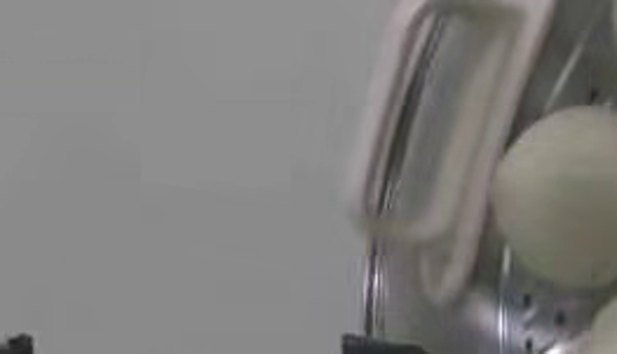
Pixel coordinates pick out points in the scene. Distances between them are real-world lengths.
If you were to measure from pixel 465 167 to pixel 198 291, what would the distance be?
0.26 metres

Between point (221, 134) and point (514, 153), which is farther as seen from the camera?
point (221, 134)

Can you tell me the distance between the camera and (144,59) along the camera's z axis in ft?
1.82

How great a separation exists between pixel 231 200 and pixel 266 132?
57 millimetres

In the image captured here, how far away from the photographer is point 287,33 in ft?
1.91

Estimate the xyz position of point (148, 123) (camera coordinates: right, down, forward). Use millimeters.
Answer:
(-118, -40, 560)

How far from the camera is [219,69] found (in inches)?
22.49

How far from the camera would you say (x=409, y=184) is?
41.4 cm

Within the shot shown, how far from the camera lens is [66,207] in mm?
548

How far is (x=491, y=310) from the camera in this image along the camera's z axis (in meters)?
0.40

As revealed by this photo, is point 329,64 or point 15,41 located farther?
point 329,64

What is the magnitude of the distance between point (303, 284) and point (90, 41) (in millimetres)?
244

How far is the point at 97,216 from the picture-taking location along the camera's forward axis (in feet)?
1.82

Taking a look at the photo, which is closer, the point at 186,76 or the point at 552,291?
the point at 552,291

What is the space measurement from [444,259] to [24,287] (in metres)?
0.31

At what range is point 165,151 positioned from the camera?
565 millimetres

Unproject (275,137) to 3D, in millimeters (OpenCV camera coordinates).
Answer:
(-26, -30, 587)

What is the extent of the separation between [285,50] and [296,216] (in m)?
0.12

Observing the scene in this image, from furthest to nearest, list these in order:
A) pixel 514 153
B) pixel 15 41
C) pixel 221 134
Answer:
pixel 221 134
pixel 15 41
pixel 514 153

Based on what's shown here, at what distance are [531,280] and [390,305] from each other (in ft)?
0.22

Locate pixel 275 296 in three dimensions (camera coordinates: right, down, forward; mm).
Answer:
(-27, 91, 596)

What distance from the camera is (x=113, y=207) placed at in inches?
21.96

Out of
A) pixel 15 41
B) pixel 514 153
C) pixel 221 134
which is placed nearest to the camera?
pixel 514 153
